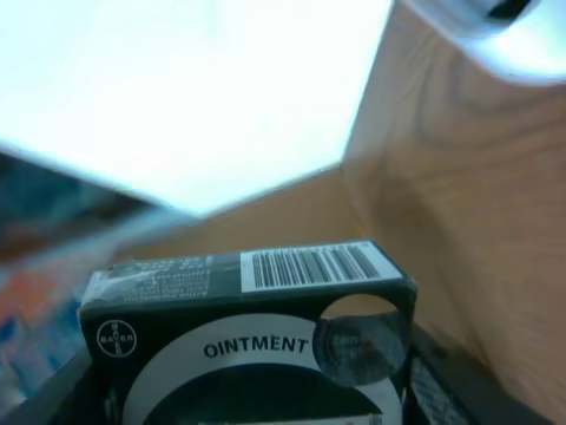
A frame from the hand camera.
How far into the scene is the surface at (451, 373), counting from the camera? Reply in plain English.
0.067 m.

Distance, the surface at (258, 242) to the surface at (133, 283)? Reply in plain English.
About 0.860 m apart.

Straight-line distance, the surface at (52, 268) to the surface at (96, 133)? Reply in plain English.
~0.597 m

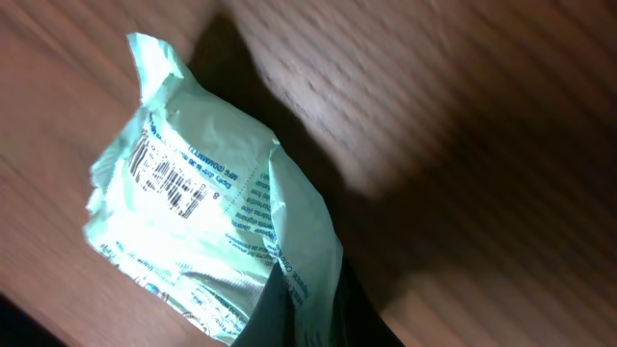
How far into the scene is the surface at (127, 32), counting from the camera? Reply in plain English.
0.094 m.

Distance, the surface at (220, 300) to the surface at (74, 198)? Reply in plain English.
About 0.092 m apart.

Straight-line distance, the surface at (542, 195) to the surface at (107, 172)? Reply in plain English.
~0.124 m

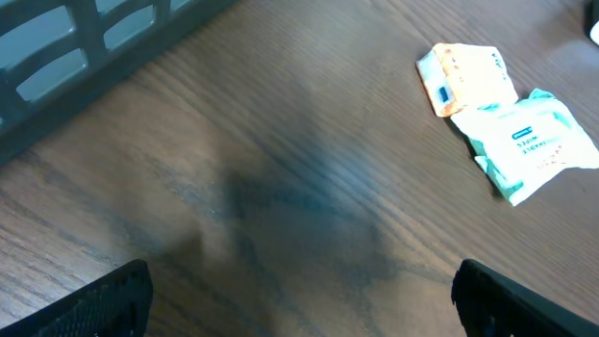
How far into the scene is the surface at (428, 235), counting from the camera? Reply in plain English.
0.205 m.

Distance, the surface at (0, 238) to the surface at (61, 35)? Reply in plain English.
About 0.087 m apart.

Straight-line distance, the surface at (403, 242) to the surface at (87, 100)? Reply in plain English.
~0.194 m

